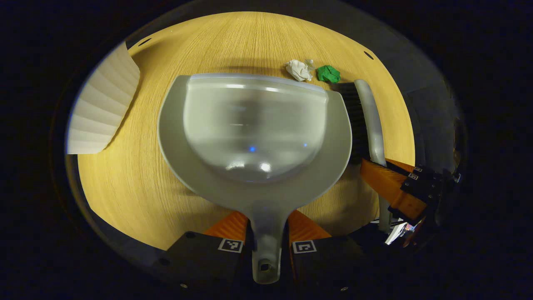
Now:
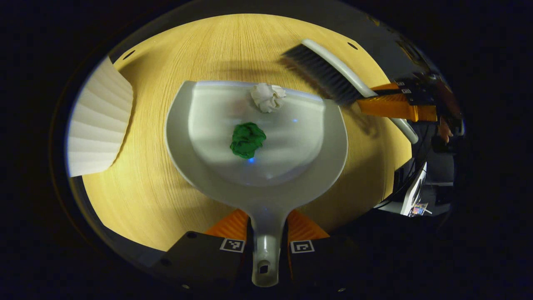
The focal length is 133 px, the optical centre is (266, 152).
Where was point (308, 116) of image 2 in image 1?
[316, 113]
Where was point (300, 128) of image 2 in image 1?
[306, 124]
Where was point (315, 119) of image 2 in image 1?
[323, 117]
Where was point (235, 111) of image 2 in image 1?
[240, 99]
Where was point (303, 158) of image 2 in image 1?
[306, 156]
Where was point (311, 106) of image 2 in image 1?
[320, 103]
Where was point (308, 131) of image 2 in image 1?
[315, 127]
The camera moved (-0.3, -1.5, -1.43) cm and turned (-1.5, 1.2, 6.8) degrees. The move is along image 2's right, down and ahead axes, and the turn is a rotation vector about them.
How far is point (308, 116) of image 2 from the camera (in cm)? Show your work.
Same point in image 1: (316, 113)
Lens distortion: too large to triangulate
Depth by eye ≈ 19.2 cm
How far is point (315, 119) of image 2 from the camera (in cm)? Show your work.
Same point in image 1: (323, 117)
Lens distortion: too large to triangulate
Depth by eye ≈ 19.4 cm
